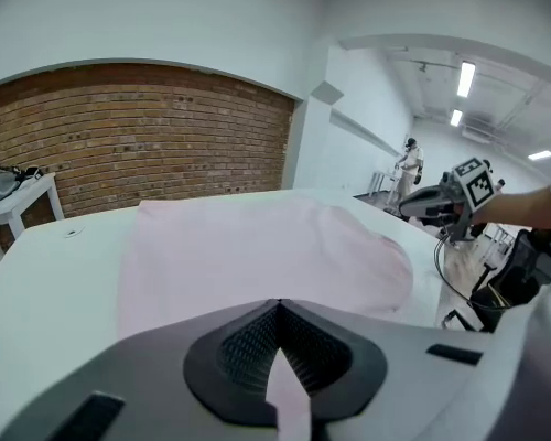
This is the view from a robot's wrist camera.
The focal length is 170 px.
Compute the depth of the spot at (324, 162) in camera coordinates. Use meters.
around 2.376 m
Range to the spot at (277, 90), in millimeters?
around 1313 mm
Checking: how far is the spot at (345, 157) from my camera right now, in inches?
around 105.8 in
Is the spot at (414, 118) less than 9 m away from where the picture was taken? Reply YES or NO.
YES
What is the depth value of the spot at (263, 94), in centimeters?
around 133.1 cm
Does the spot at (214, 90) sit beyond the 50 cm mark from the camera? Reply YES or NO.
YES
